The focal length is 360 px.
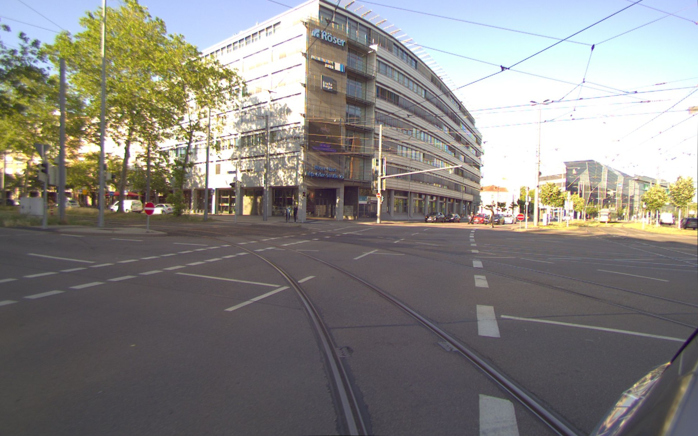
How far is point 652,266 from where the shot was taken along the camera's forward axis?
415 inches

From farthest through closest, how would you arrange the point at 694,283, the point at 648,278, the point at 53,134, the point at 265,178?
the point at 53,134, the point at 265,178, the point at 648,278, the point at 694,283

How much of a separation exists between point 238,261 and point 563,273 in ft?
26.7

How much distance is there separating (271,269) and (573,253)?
11.7 m

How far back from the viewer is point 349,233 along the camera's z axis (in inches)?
829

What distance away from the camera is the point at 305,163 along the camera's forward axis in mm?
41238

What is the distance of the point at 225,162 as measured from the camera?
166ft

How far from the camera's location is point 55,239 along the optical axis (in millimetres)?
13270

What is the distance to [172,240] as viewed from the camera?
14.2 m

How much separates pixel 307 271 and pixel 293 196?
38103mm

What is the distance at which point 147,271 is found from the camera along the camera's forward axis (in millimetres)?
7943

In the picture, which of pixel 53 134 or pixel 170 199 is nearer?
pixel 170 199

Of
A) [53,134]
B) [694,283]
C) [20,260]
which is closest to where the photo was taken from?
[694,283]

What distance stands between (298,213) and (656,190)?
51733mm

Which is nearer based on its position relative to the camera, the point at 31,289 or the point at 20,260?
the point at 31,289

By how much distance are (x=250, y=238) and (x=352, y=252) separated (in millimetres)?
6227

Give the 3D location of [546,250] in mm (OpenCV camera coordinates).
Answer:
(8045, 1396, 14320)

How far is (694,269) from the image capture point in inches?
397

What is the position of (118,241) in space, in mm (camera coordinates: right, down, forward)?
(-8321, 989, 13304)

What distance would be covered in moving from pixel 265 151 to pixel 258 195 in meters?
12.4

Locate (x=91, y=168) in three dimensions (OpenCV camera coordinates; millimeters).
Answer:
(-48953, -8358, 69744)

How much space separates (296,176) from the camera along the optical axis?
41678 millimetres

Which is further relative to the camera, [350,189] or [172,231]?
[350,189]
